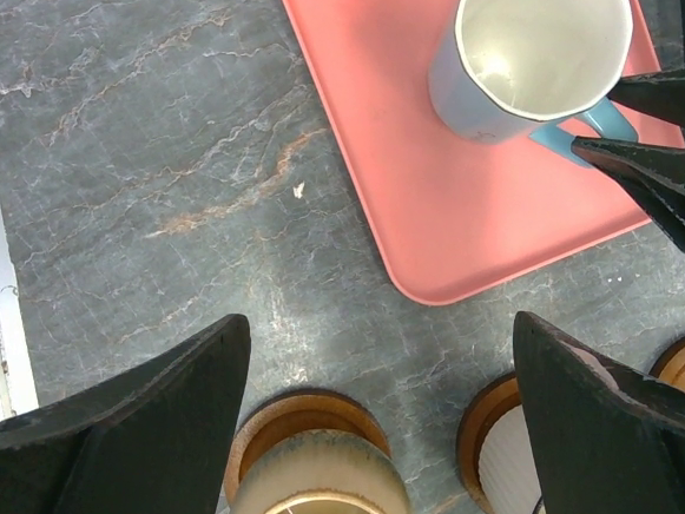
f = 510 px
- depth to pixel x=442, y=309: 341mm
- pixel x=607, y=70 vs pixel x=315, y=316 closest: pixel x=607, y=70
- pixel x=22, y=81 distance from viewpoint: 330mm
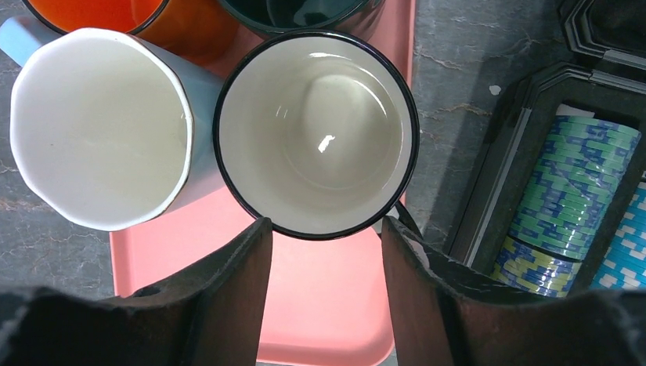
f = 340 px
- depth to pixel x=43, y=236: 286mm
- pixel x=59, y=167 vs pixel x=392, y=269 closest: pixel x=392, y=269
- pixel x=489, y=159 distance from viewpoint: 200mm
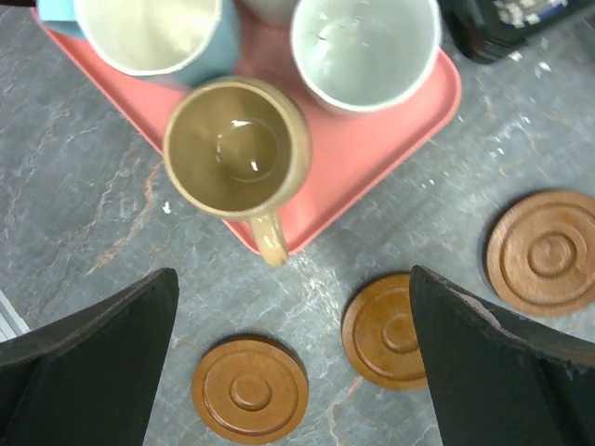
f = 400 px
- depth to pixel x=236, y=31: 277mm
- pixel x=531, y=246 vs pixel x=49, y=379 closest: pixel x=49, y=379
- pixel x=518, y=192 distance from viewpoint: 336mm
